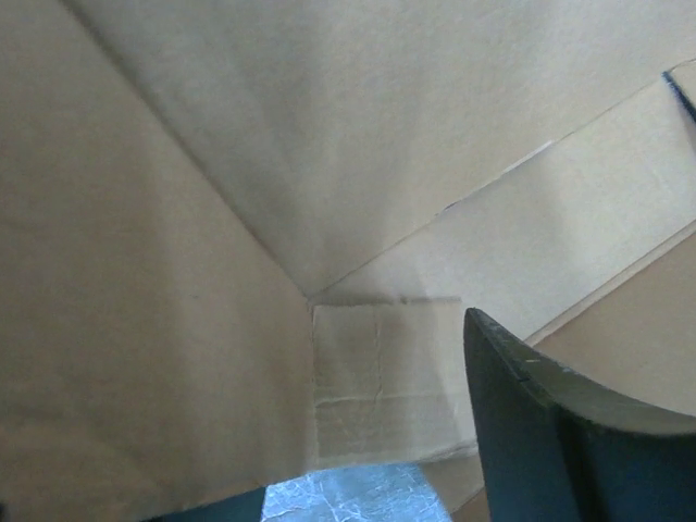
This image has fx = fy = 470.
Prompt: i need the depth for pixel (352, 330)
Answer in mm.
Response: 174 mm.

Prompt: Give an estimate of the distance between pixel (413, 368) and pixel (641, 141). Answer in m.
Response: Roughly 0.130 m in a straight line.

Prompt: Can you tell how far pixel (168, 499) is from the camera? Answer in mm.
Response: The camera is 65 mm from pixel (168, 499).

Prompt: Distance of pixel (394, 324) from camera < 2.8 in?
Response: nope

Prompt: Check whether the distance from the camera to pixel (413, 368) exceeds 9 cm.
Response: yep

